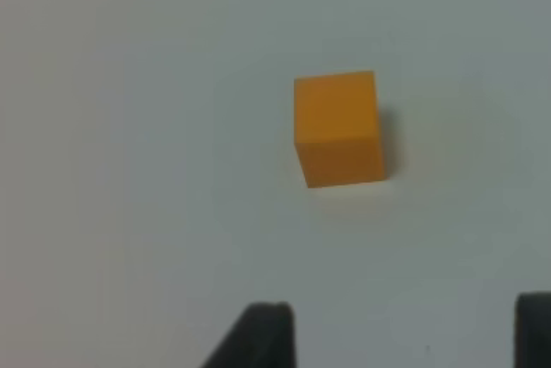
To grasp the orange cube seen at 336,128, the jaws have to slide left.
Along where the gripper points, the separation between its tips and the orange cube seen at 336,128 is 26 cm.
